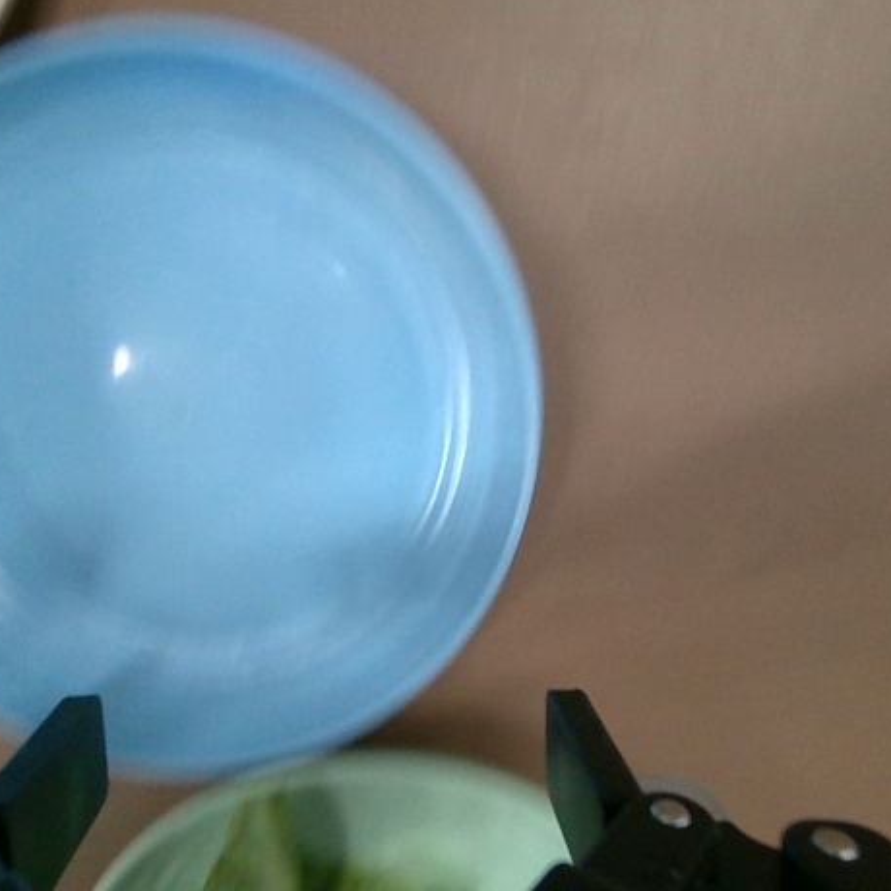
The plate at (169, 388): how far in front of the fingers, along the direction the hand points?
2.3 in
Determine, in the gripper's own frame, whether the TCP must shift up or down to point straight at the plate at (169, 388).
up
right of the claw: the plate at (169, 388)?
nope
